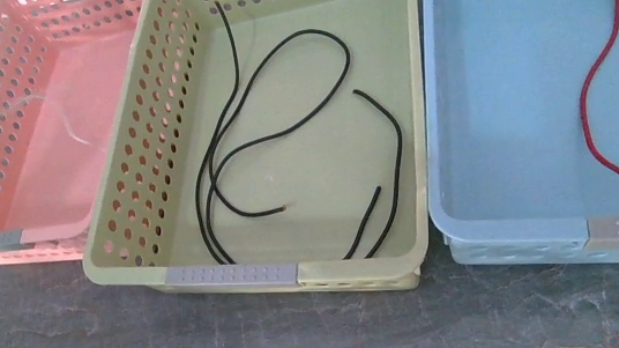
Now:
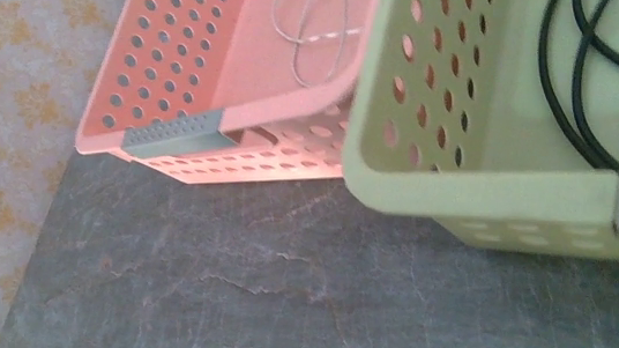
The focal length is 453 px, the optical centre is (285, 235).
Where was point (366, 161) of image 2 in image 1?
[94, 262]
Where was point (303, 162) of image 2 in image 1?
[77, 251]
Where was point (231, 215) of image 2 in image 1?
[31, 286]
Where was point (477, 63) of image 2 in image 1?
[165, 199]
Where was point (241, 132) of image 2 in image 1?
[34, 243]
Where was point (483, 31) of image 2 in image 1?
[168, 183]
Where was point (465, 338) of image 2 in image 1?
[167, 339]
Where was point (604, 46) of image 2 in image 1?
[219, 193]
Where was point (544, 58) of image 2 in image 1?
[198, 196]
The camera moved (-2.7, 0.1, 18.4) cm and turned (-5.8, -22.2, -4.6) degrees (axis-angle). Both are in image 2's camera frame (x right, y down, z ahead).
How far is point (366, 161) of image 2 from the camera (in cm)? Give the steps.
Same point in image 1: (94, 262)
Lens distortion: small
With the camera's turn undone = (94, 262) rotated by (5.8, 22.2, 4.6) degrees = (280, 208)
Shift in x = 280 - 366 = -86 px
Pixels from centre = 280 - 285 = -5 px
Depth = (focal length · move right - pixels from centre · move ahead) / shift = (453 · (-2.7) - (-5) · 18.4) / (-86) = (-1223.1 - (-92)) / (-86) = -1131.1 / (-86) = 13.2 cm
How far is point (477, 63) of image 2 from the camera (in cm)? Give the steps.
Same point in image 1: (165, 199)
Lens distortion: small
With the camera's turn undone = (165, 199) rotated by (5.8, 22.2, 4.6) degrees = (348, 151)
Shift in x = 348 - 477 = -129 px
Pixels from centre = 348 - 285 = 63 px
Depth = (focal length · move right - pixels from centre · move ahead) / shift = (453 · (-2.7) - 63 · 18.4) / (-129) = (-1223.1 - 1159.2) / (-129) = -2382.3 / (-129) = 18.5 cm
